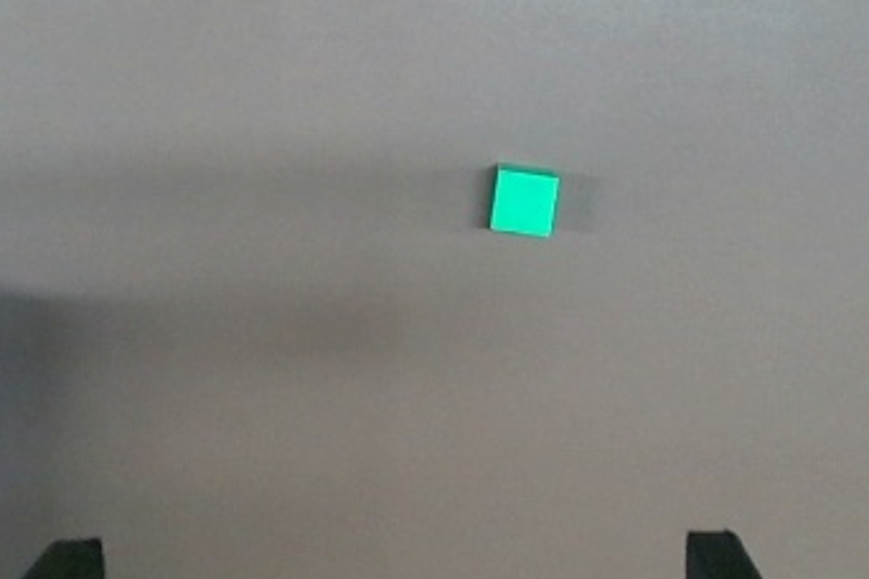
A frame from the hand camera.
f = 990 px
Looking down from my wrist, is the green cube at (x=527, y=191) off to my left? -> no
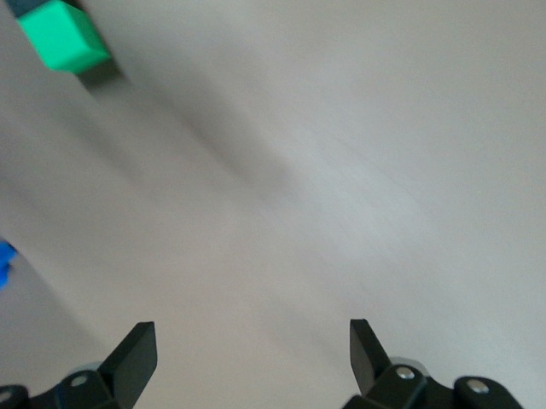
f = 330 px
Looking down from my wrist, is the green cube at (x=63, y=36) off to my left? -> yes
